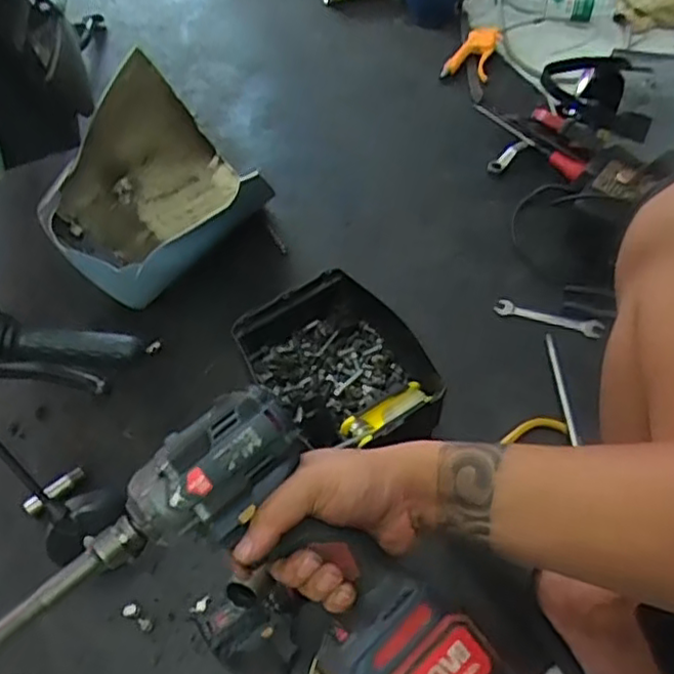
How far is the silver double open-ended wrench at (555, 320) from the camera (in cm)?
96.7
